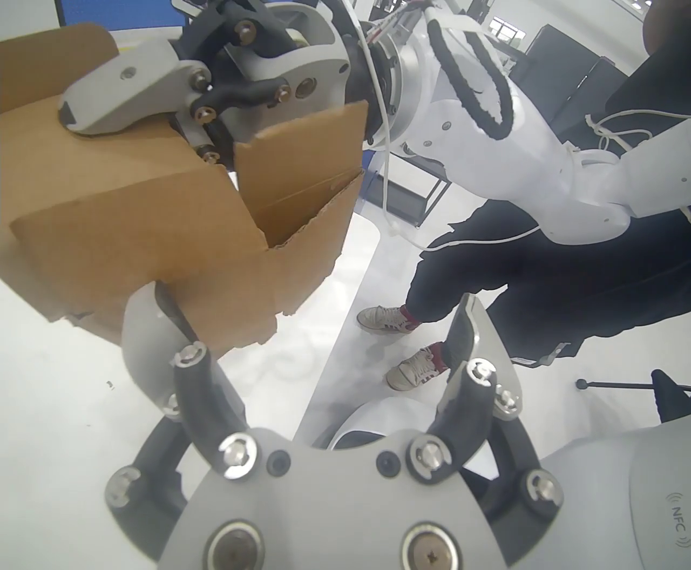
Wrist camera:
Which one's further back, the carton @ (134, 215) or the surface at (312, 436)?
The surface at (312, 436).
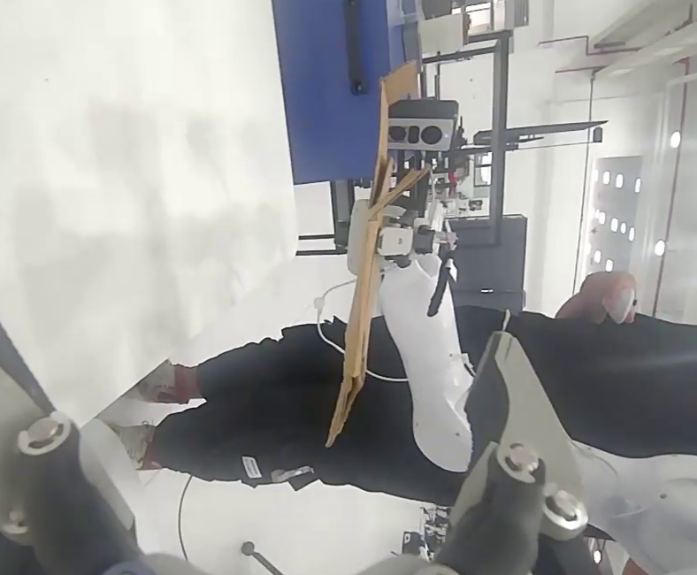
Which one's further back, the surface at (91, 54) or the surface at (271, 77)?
The surface at (271, 77).
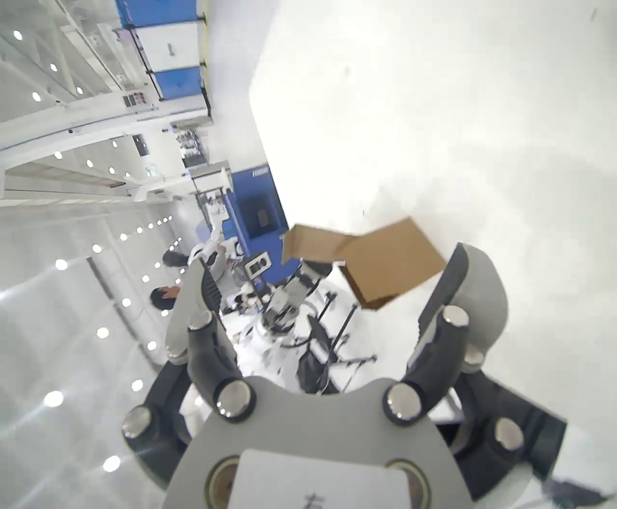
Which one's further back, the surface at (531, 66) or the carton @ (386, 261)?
The carton @ (386, 261).
